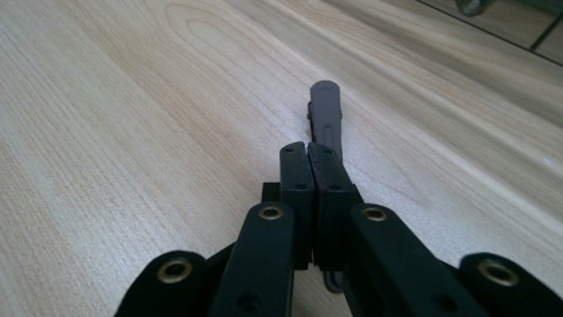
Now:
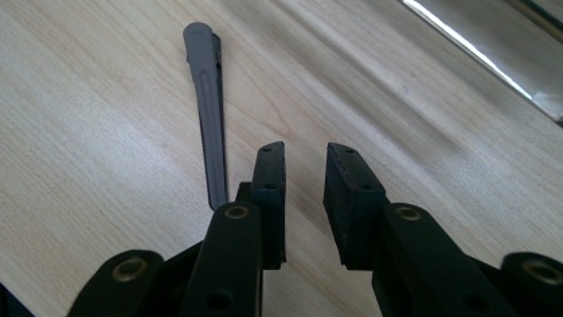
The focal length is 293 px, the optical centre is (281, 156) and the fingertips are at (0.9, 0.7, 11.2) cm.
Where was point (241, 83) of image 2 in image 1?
[362, 145]
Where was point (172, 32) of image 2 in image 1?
[288, 97]
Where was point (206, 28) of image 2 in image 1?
[335, 86]
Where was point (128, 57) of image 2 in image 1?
[239, 115]
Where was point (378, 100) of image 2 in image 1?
[514, 166]
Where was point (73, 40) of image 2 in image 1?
[185, 99]
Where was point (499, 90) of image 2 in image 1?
out of view
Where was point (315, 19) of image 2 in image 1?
[431, 93]
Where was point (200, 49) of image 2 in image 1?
[327, 104]
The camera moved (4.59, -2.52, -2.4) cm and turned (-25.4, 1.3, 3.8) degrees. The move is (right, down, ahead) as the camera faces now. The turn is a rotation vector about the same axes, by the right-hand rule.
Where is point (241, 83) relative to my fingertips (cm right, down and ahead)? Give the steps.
In image 1: (362, 145)
Lens distortion: small
Corrected for the turn = (362, 145) rotated by (25.4, -1.3, -3.8) degrees = (359, -2)
Parallax in x = 359 - 241 = 118 px
Pixels from centre = 359 - 281 = 78 px
Depth = (focal length * move right - pixels from centre * move ahead) / parallax = (293 * 4.59 - 78 * (-2.4)) / 118 = (1344.87 - (-187.2)) / 118 = 1532.07 / 118 = 13.0 cm
Right of the camera = (x - centre x) * depth / focal length = (241 - 281) * 13.0 / 293 = -1.8 cm
Down from the camera = (y - centre y) * depth / focal length = (83 - 156) * 13.0 / 293 = -3.2 cm
Offset = (right, down, depth) - fingertips = (-1.8, -3.2, 13.0) - (0.9, 0.7, 11.2) = (-2.7, -3.9, 1.8) cm
Between the fingers? no
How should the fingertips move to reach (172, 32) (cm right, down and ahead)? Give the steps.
In image 1: (288, 97)
Lens distortion: small
Corrected for the turn = (288, 97) rotated by (25.4, -1.3, -3.8) degrees = (272, -63)
Parallax in x = 272 - 172 = 100 px
Pixels from centre = 272 - 281 = -9 px
Depth = (focal length * move right - pixels from centre * move ahead) / parallax = (293 * 4.59 - (-9) * (-2.4)) / 100 = (1344.87 - 21.6) / 100 = 1323.27 / 100 = 13.2 cm
Right of the camera = (x - centre x) * depth / focal length = (172 - 281) * 13.2 / 293 = -4.9 cm
Down from the camera = (y - centre y) * depth / focal length = (32 - 156) * 13.2 / 293 = -5.6 cm
Offset = (right, down, depth) - fingertips = (-4.9, -5.6, 13.2) - (0.9, 0.7, 11.2) = (-5.8, -6.3, 2.0) cm
Between the fingers? no
